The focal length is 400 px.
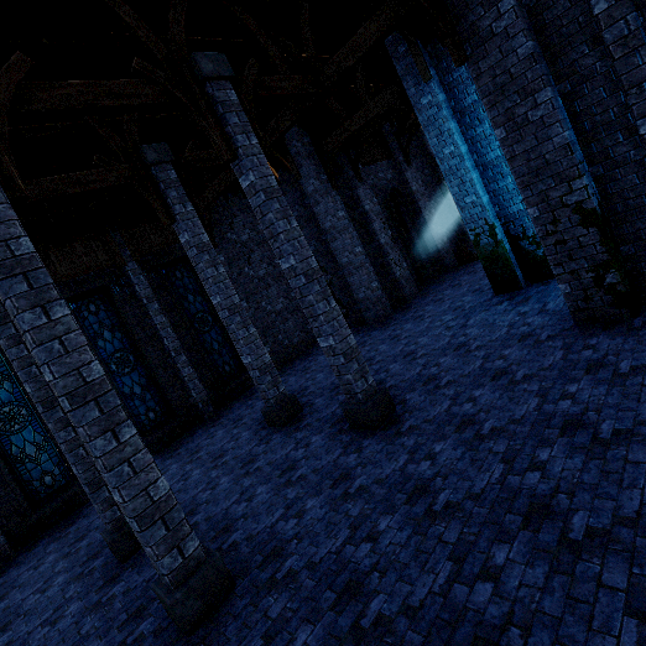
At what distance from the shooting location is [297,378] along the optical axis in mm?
13334

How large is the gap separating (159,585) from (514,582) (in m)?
4.12

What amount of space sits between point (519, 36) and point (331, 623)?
27.7 ft

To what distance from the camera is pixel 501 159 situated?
1025 cm

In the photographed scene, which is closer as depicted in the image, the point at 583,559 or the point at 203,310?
the point at 583,559

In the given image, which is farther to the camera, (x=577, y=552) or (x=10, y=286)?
(x=10, y=286)

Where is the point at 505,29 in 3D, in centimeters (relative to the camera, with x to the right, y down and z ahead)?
(298, -481, 620)

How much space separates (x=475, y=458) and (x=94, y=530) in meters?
8.57

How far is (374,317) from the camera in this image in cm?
1530

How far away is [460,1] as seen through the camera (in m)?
6.40

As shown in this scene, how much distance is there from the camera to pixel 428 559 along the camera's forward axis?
4.29 meters

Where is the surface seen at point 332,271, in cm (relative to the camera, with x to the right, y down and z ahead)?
(38, -215, 1610)

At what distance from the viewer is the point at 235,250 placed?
603 inches

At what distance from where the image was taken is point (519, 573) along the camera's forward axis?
12.2 feet

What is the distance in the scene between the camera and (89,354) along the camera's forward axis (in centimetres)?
469

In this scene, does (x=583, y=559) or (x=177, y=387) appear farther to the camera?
(x=177, y=387)

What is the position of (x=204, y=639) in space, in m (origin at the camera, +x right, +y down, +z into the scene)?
(-1.34, 3.56, 4.71)

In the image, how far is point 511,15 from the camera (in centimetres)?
607

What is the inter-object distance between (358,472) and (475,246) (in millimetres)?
7849

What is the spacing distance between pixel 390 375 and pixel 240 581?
5.50 meters

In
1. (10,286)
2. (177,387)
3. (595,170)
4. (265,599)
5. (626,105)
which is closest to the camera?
(10,286)

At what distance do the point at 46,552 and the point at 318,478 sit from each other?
714cm

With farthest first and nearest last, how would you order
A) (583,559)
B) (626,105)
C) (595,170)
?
(595,170), (626,105), (583,559)
